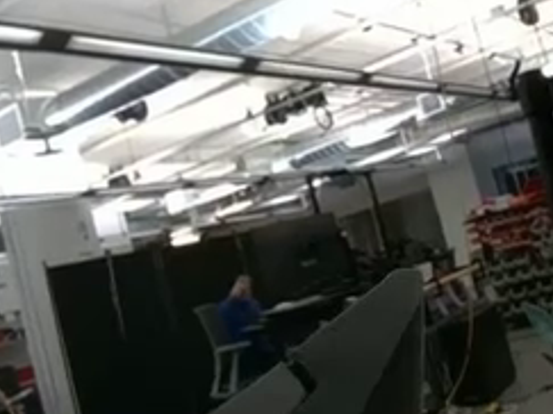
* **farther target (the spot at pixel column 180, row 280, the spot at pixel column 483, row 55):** The spot at pixel column 483, row 55.
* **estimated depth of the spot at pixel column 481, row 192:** 4.89 m.
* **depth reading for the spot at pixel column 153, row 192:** 5.28 m.
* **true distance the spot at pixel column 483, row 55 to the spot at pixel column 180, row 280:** 2.63 m.
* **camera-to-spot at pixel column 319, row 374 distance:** 0.07 m.
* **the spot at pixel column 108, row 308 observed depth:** 4.15 m.
